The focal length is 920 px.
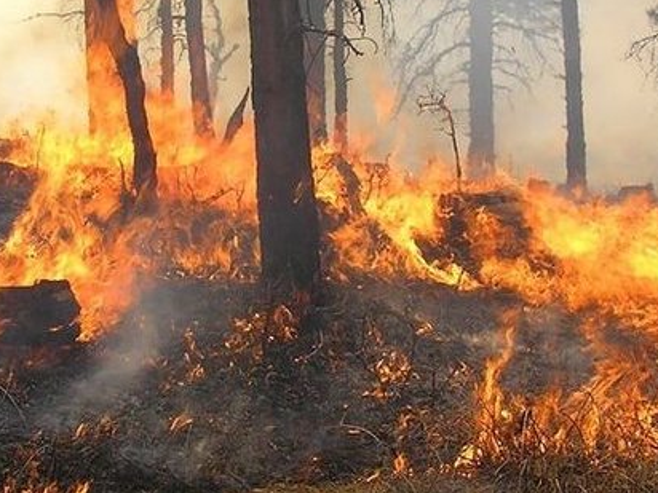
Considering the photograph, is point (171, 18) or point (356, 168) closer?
point (356, 168)

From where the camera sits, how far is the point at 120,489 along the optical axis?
6.05 m

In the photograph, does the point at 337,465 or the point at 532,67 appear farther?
the point at 532,67

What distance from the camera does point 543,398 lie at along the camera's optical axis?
6.87 metres

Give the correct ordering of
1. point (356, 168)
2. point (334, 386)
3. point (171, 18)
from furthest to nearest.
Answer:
point (171, 18)
point (356, 168)
point (334, 386)

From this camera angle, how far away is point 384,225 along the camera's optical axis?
1019 cm

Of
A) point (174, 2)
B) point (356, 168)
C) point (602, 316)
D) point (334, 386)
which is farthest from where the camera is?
point (174, 2)

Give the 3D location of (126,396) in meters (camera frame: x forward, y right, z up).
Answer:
(7.04, -1.54, -1.15)

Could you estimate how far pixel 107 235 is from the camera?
9.25m

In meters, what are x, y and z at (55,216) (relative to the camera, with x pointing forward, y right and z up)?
(9.41, -2.79, 0.31)

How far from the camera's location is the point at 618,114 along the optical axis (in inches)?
1449

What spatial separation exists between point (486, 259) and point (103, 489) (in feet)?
17.2

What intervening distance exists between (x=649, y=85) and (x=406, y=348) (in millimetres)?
32704

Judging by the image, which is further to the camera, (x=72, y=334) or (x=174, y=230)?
(x=174, y=230)

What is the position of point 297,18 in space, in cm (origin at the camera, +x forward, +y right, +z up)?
(803, -27, 199)

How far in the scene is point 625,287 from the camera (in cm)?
955

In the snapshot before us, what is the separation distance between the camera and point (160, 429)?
6.72 m

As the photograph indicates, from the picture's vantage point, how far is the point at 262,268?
823 centimetres

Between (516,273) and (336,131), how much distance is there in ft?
23.8

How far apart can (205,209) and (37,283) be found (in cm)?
276

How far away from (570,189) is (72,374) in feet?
50.6

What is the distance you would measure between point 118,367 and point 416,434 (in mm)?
2434

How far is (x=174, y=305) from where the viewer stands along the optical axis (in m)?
8.29
